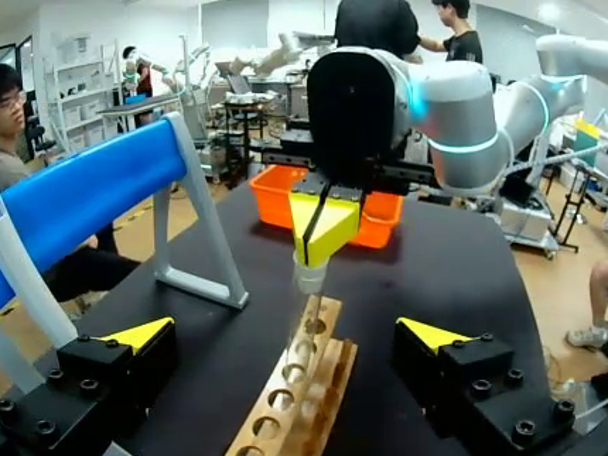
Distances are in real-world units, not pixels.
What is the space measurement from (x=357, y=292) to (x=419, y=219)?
0.296m

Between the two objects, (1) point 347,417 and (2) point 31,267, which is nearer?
(2) point 31,267

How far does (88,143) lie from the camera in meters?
3.450

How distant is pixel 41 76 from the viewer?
2.638 metres

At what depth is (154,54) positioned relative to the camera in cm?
440.5

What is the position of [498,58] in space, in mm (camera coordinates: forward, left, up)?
(3652, -3338, 2758)

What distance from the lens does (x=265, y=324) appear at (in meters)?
0.399

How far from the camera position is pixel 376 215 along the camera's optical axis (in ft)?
2.154

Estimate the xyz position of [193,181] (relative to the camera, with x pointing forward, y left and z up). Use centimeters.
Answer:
(33.0, 12.9, 5.4)

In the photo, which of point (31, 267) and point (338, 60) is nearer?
point (31, 267)

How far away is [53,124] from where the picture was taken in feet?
9.950

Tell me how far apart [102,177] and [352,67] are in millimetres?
225

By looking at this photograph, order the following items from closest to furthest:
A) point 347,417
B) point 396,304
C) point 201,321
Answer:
point 347,417, point 201,321, point 396,304

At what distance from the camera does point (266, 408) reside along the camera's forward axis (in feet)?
0.696

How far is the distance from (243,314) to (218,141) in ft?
8.607

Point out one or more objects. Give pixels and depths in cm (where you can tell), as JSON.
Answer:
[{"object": "blue pipette", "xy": [77, 208], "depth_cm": 19.3}, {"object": "orange tray", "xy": [379, 230], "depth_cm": 53.2}, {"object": "clear test tube", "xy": [303, 319]}]

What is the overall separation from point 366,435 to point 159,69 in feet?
9.643

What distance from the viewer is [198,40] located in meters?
5.239
